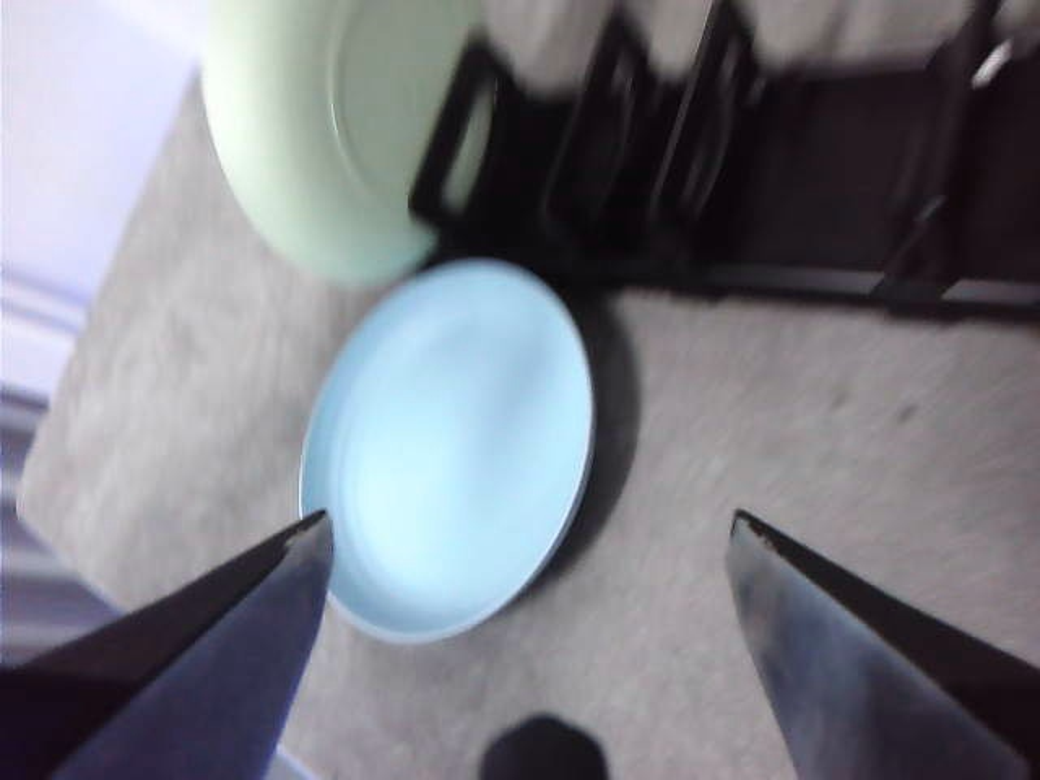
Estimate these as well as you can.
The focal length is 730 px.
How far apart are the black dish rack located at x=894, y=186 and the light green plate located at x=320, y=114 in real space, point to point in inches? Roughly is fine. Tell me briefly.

Roughly 9 inches.

